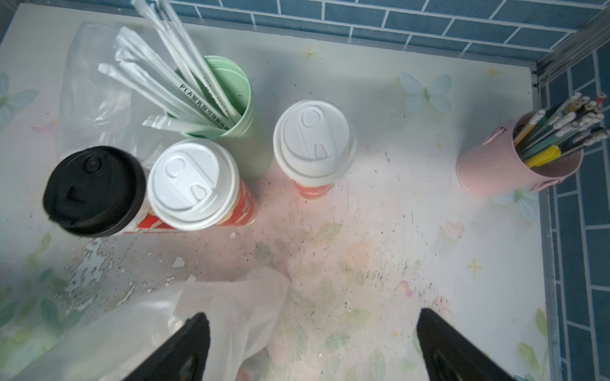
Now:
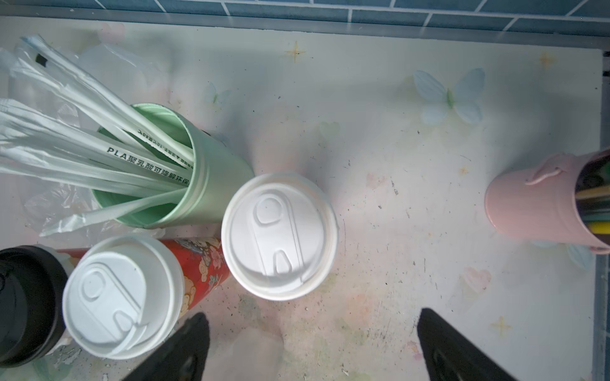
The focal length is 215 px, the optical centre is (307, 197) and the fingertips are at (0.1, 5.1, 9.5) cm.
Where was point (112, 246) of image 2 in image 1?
[191, 142]
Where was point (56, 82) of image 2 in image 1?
[164, 25]
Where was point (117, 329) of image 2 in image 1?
[193, 197]
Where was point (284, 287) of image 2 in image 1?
[322, 165]
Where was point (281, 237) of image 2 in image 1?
[320, 134]
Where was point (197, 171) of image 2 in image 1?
[247, 113]
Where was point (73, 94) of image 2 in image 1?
[171, 36]
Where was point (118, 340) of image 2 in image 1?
[193, 205]
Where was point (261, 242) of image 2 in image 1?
[306, 136]
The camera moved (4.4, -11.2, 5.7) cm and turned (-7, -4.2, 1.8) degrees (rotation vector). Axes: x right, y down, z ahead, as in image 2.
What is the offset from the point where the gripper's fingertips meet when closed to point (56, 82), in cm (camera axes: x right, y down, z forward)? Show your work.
Match in image 1: (164, 25)
Lens distortion: small
With the camera's turn undone = (164, 25) rotated by (7, 4.2, -1.8) degrees = (166, -8)
Disparity in x = 166 - 56 = 110 px
Pixels from centre = 166 - 307 = -141 px
Depth = (focal length × move right - pixels from centre × move ahead) / disparity = (215 × 4.4 - (-141) × 5.7) / 110 = (946 - (-803.7)) / 110 = 1749.7 / 110 = 15.9 cm
Right of the camera ≈ -18.7 cm
Down from the camera ≈ -8.0 cm
Offset = (right, down, depth) - fingertips = (-18.7, -8.0, 15.9) - (0.1, 5.1, 9.5) = (-18.8, -13.1, 6.4) cm
Between the fingers? no
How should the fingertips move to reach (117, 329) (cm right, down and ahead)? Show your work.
Match in image 1: (193, 197)
Lens distortion: small
With the camera's turn undone = (193, 197) rotated by (7, 4.2, -1.8) degrees = (211, 174)
Disparity in y = 174 - 329 = -155 px
Pixels from centre = 174 - 197 = -23 px
Depth = (focal length × move down - pixels from centre × move ahead) / disparity = (215 × (-11.2) - (-23) × 5.7) / (-155) = (-2408 - (-131.1)) / (-155) = -2276.9 / (-155) = 14.7 cm
Right of the camera ≈ -13.2 cm
Down from the camera ≈ 8.5 cm
Offset = (right, down, depth) - fingertips = (-13.2, 8.5, 14.7) - (0.1, 5.1, 9.5) = (-13.3, 3.4, 5.2) cm
Between the fingers? no
